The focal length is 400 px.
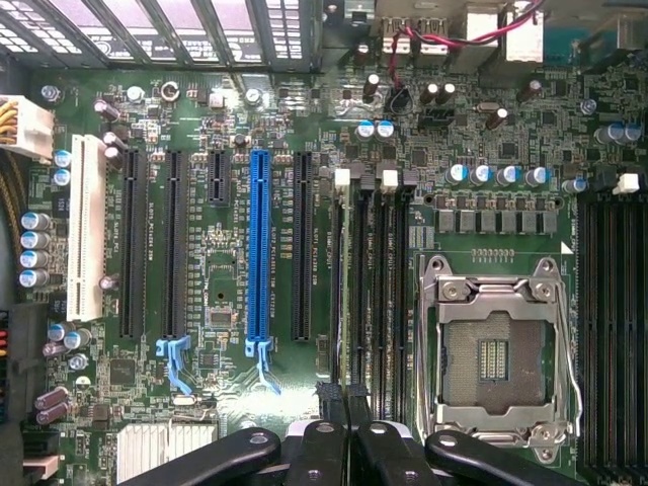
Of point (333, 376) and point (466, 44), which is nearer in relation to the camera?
point (466, 44)

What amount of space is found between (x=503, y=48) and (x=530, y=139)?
5.1 centimetres

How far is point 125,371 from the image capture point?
19.6 cm

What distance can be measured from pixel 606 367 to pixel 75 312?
0.261 m

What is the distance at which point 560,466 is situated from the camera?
200 millimetres

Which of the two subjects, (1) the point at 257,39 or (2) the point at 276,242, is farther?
(2) the point at 276,242

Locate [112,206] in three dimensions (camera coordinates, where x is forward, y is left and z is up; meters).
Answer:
(0.198, 0.105, 0.021)

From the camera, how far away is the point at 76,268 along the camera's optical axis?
0.183 metres

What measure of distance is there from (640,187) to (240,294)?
199mm

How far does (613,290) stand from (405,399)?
0.120m

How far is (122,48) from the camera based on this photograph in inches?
7.17

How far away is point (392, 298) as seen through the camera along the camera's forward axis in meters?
0.199

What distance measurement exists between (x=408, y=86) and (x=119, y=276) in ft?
0.564

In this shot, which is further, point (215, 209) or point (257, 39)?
point (215, 209)

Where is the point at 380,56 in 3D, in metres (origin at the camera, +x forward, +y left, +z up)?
(0.198, -0.029, 0.096)

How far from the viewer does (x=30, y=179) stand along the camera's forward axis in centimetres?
19.6

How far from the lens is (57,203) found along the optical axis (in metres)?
0.196

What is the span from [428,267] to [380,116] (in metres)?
0.080

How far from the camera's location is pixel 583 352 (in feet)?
0.658

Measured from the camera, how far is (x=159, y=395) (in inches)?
7.73

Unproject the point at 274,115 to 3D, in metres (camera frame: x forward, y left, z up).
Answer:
(0.201, 0.024, 0.067)
